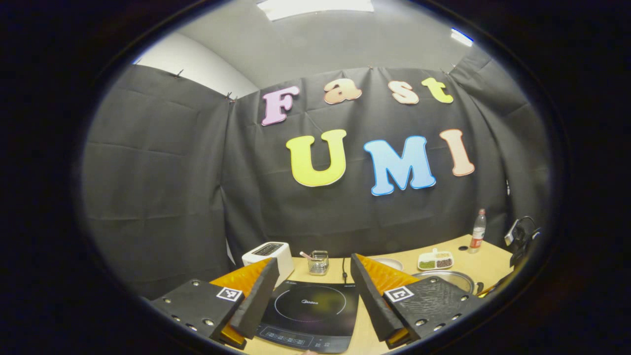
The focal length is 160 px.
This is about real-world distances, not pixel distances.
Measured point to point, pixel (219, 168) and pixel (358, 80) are 1236 millimeters apart.
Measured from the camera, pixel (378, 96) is 822 millimeters away.
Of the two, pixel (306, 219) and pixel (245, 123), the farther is pixel (245, 123).
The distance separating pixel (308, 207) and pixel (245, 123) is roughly 888 millimeters.
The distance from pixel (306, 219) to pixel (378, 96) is 966 millimeters.
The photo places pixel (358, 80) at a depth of 876 millimeters.
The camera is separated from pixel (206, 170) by 889 millimeters.
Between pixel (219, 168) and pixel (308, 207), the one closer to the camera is pixel (308, 207).
